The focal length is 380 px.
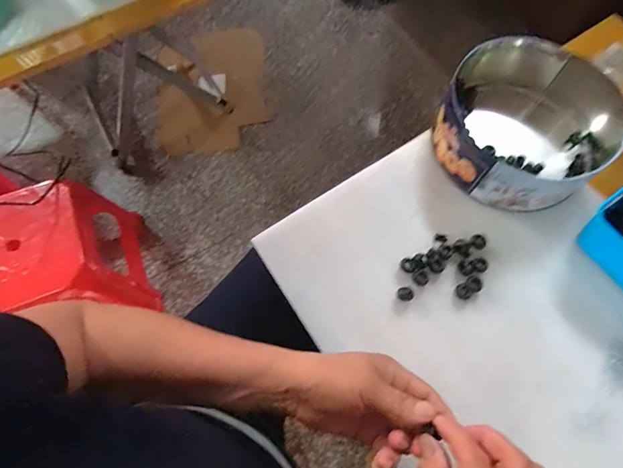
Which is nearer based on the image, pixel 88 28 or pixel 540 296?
pixel 540 296

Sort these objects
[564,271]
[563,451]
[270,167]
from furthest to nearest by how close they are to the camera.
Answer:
[270,167]
[564,271]
[563,451]

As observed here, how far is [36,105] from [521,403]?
1.48 m

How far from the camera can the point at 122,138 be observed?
1092 millimetres

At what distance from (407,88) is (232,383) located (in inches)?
43.49

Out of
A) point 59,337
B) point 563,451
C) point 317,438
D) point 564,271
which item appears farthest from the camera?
point 317,438

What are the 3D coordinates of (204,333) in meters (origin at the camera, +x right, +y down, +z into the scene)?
(-0.099, 0.092, 0.353)

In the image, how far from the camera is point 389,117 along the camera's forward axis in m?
1.15

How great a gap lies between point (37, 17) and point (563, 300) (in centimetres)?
92.9

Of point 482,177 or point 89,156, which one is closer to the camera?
point 482,177

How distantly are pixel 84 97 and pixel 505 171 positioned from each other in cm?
141.4

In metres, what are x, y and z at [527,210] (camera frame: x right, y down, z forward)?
(0.253, -0.027, 0.447)

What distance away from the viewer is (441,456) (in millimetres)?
266

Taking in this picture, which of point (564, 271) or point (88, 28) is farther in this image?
point (88, 28)

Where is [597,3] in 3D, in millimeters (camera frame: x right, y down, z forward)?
(711, -574, 951)

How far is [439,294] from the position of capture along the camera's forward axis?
41.9cm

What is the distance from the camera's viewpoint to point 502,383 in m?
0.39

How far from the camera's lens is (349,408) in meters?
0.30

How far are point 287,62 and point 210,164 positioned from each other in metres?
0.44

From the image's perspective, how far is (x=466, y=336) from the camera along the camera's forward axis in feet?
1.33

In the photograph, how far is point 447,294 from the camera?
0.42 meters

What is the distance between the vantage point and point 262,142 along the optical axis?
114.3 cm

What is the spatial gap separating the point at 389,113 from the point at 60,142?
107.0cm
